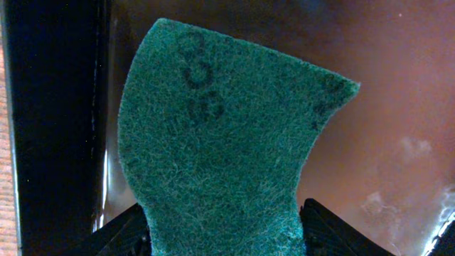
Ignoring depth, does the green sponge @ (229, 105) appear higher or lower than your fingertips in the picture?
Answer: higher
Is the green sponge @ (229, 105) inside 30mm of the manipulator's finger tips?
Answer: no
